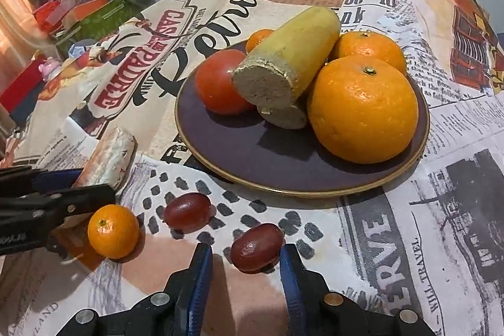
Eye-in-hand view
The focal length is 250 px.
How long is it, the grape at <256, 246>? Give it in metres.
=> Estimated 0.028 metres.
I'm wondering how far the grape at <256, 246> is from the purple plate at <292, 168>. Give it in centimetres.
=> Looks like 5.4 centimetres.
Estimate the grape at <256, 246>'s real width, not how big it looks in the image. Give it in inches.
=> Around 0.8 inches, I'd say.
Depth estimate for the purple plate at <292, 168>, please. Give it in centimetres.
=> Estimated at 14.8 centimetres.
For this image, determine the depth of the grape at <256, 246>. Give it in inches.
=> It's about 4.7 inches away.
